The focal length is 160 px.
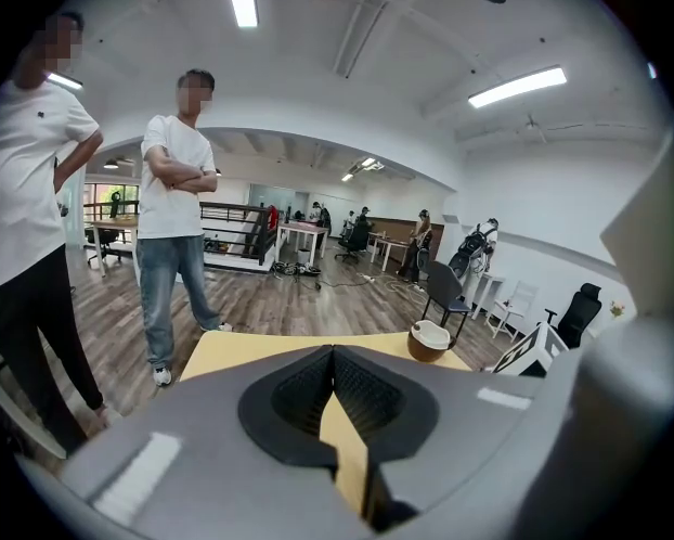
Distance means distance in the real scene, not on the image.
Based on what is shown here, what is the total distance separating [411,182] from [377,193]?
3.829ft

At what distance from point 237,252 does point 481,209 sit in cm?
448.6

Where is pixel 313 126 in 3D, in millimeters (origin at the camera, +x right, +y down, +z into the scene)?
(-330, -2023, 1847)

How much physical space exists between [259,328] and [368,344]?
50.37 inches

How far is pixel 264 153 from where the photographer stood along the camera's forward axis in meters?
4.029

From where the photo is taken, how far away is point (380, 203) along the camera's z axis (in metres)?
5.084

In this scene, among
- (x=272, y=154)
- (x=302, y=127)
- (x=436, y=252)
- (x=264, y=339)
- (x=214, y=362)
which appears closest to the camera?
(x=214, y=362)

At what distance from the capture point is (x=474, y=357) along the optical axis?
132.0 centimetres

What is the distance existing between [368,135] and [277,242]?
2354mm

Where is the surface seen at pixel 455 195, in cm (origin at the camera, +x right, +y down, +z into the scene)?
(240.6, -150.3, 271.7)

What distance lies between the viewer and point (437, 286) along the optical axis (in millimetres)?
1535

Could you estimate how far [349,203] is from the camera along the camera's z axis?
5.021m

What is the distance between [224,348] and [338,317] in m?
1.537

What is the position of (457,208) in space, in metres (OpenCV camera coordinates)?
(2.399, -1.213, 2.699)

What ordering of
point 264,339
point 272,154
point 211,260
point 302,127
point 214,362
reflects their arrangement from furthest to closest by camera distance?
point 272,154 → point 211,260 → point 302,127 → point 264,339 → point 214,362

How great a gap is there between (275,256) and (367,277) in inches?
70.37

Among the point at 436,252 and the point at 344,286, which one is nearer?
the point at 344,286

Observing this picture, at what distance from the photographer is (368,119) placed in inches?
76.36

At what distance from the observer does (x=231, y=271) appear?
7.390ft

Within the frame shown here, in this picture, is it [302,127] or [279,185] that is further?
[279,185]

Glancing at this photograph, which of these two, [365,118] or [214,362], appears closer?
[214,362]

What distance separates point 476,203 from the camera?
2425 millimetres

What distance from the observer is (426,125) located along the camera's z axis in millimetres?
2093
